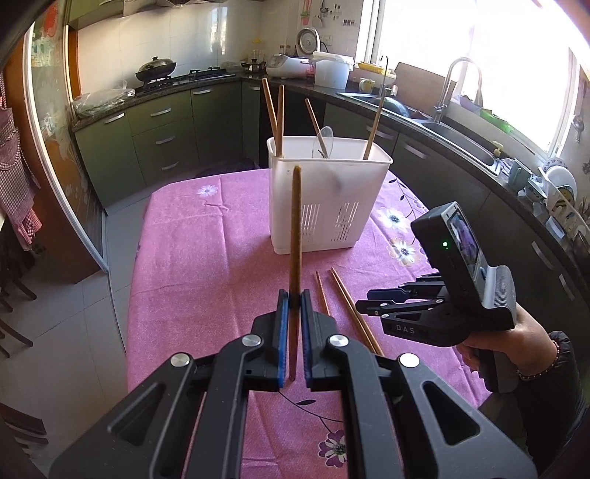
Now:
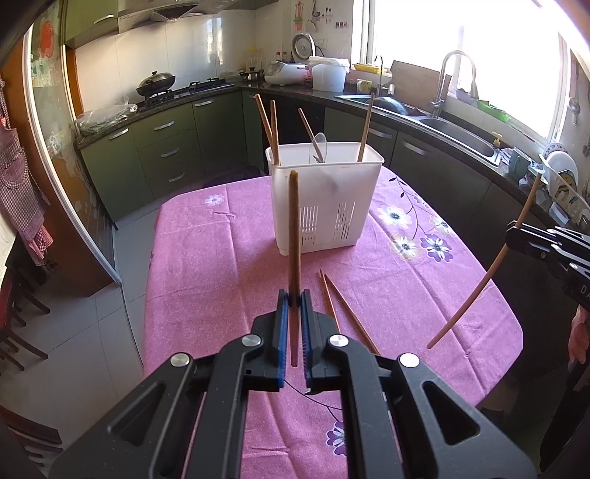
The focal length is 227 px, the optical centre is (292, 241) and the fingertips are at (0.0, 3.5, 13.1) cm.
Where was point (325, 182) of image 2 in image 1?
[329, 179]
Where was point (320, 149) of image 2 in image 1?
[325, 144]
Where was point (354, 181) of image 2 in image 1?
[360, 180]
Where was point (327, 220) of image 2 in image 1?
[327, 219]
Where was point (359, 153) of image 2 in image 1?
[365, 151]
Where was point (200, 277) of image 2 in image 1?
[189, 273]
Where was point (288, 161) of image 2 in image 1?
[291, 154]
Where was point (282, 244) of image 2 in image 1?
[278, 241]
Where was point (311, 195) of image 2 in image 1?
[313, 192]
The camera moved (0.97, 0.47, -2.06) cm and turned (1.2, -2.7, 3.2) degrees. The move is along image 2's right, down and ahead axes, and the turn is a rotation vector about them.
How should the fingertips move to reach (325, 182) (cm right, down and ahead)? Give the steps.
Match in image 1: (329, 179)
Lens distortion: too large to triangulate
Depth: about 26.1 cm
Right of the camera: about 3.8 cm
Down from the camera: about -7.0 cm
Offset = (right, down, depth) - fingertips = (3.8, -7.0, 26.1) - (0.0, 3.5, 13.1) = (3.8, -10.5, 13.0) cm
Between the fingers? no
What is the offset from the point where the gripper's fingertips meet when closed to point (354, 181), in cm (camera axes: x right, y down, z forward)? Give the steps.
Match in image 1: (360, 180)
Lens distortion: small
With the camera's turn undone = (360, 180) rotated by (-1.2, 2.7, -3.2) degrees = (368, 180)
Shift in x = 368 - 354 = 14 px
Pixels from centre = 368 - 292 = 76 px
Depth = (focal length * move right - pixels from centre * move ahead) / shift = (227 * 0.97 - 76 * (-2.06)) / 14 = (220.19 - (-156.56)) / 14 = 376.75 / 14 = 26.9 cm
Right of the camera: about 7.7 cm
Down from the camera: about -7.5 cm
Offset = (right, down, depth) - fingertips = (7.7, -7.5, 26.9) - (0.0, 3.5, 13.1) = (7.7, -11.0, 13.8) cm
Between the fingers? no
